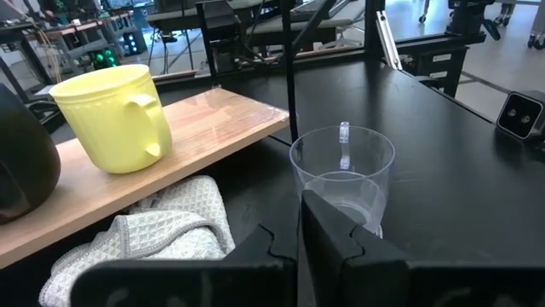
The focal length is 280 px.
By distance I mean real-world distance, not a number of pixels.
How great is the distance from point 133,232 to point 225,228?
75 millimetres

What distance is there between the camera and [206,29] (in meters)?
0.592

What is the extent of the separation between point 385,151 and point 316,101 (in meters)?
0.314

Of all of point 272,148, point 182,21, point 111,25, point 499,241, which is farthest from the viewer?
point 111,25

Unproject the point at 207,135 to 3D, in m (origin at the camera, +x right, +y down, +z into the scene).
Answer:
(-0.084, -0.027, 0.344)

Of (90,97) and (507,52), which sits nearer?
(90,97)

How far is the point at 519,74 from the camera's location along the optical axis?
2.645m

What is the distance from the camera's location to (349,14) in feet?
2.941

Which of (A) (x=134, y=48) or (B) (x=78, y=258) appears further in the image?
(A) (x=134, y=48)

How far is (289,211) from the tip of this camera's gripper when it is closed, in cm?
2.5

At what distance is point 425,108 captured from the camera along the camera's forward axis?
1.378 feet

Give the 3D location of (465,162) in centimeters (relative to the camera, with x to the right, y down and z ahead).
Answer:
(21.0, 0.7, 30.1)

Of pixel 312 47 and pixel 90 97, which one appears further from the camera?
pixel 312 47

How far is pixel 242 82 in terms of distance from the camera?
2.143ft

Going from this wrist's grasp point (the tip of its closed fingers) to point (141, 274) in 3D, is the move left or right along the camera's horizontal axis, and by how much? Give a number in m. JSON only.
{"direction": "left", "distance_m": 0.027}

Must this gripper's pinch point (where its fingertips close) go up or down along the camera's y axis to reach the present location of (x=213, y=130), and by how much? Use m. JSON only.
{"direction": "up", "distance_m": 0.052}

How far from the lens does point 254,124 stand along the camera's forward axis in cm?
35.0

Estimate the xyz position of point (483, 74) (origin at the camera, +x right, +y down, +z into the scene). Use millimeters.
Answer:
(2131, -835, 2786)

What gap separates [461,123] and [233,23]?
0.491m

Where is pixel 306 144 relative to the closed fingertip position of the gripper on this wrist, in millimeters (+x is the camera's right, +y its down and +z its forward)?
(16, -29, 117)

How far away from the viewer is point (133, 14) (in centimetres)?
486.0

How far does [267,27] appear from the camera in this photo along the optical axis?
0.962m

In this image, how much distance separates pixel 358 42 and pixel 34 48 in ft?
14.996

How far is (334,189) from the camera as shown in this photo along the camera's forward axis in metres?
0.183

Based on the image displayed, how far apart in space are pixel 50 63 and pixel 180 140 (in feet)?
15.170

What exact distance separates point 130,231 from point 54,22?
5250 millimetres

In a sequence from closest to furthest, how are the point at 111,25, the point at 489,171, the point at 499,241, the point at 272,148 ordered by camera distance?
the point at 499,241 < the point at 489,171 < the point at 272,148 < the point at 111,25
